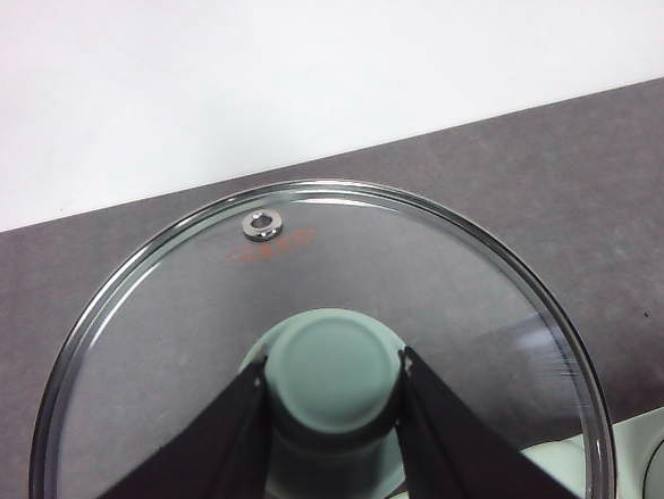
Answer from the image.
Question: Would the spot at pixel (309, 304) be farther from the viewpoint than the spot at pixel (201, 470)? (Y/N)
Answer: Y.

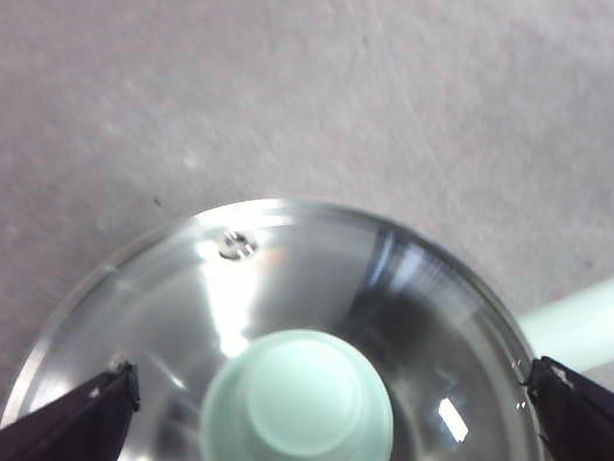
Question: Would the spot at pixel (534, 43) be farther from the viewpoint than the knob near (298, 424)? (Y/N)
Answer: Y.

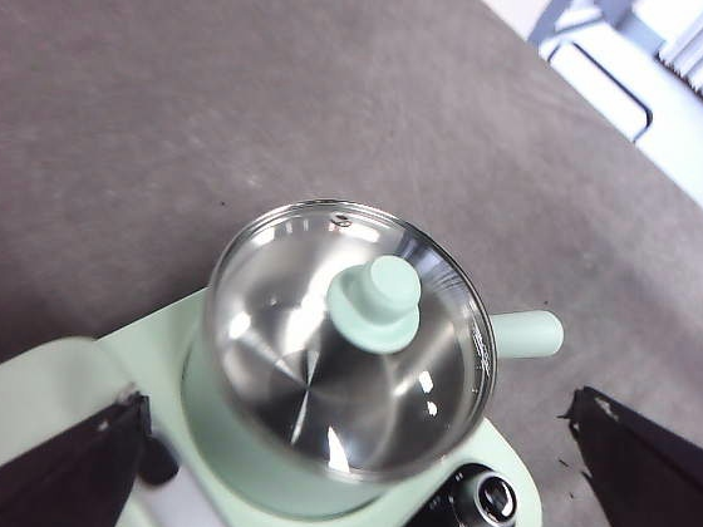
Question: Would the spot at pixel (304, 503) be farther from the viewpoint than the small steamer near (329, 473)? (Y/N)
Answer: Y.

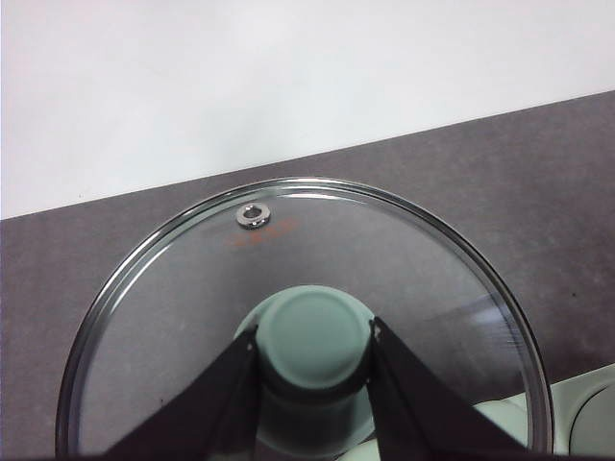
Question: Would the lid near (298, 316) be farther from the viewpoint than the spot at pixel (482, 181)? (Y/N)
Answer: N.

